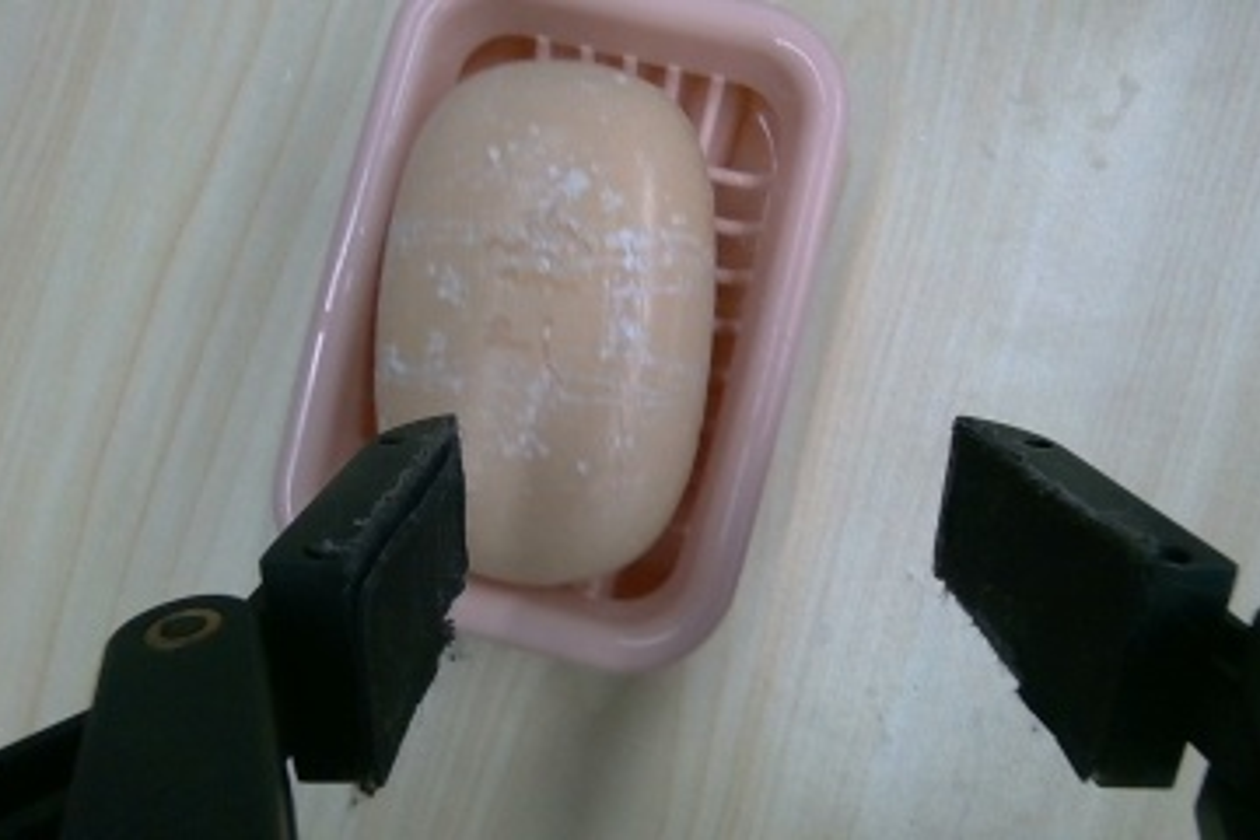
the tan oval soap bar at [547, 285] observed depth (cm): 12
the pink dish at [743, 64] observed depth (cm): 14
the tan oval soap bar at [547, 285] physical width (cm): 6
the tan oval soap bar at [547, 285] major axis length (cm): 9
